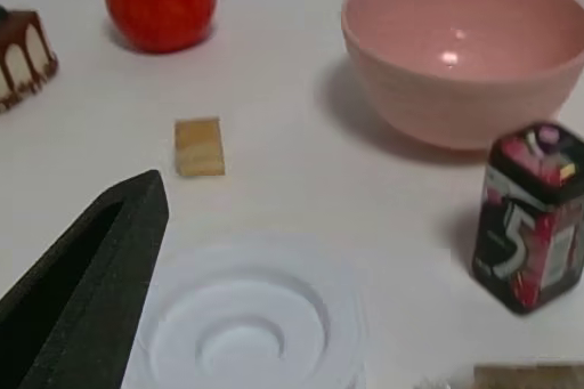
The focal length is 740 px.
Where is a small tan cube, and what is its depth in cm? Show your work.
Pixel: (201, 147)
Opposite edges: (197, 119), (200, 176)
Size in pixels = √((200 - 197)² + (176 - 119)²) = 57 px
Actual size ≈ 3.3 cm
Depth = focal length × actual size / size in pixels = 740 × 3.3 / 57 = 42.8 cm
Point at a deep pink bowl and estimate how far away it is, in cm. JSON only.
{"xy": [467, 53], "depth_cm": 50.5}
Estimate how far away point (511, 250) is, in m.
0.338
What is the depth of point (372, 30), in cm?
46.7
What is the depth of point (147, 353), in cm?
29.5
